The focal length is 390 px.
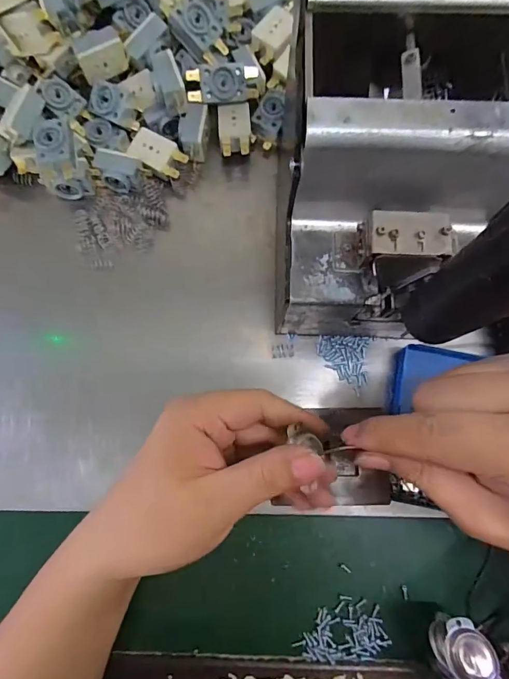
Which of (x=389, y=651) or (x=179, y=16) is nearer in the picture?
(x=389, y=651)

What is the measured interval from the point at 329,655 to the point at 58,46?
0.515 meters

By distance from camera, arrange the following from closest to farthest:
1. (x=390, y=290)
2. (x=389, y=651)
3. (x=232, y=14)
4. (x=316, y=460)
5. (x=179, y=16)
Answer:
(x=316, y=460)
(x=390, y=290)
(x=389, y=651)
(x=179, y=16)
(x=232, y=14)

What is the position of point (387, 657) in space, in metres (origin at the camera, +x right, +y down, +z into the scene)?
(0.095, 0.230, 0.277)

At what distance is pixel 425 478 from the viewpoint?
0.176m

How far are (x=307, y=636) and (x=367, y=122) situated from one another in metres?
0.332

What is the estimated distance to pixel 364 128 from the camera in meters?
0.188

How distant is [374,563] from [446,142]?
0.282 m

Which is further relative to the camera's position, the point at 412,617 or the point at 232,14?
the point at 232,14

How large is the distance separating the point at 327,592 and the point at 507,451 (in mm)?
210

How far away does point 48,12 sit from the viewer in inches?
11.79

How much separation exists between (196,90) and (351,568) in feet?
1.331

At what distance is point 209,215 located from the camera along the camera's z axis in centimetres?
34.7

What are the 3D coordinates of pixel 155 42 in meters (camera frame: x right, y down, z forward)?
(-0.083, -0.244, 0.330)

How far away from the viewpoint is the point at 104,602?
207 millimetres

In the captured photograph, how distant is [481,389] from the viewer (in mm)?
163

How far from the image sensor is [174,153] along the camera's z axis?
329 millimetres

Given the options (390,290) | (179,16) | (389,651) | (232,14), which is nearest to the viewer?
(390,290)

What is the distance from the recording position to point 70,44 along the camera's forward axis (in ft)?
1.052

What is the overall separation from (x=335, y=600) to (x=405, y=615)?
2.07 inches

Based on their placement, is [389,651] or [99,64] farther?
[99,64]

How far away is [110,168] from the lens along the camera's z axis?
32.6 cm

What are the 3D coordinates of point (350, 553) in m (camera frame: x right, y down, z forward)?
(0.073, 0.163, 0.294)
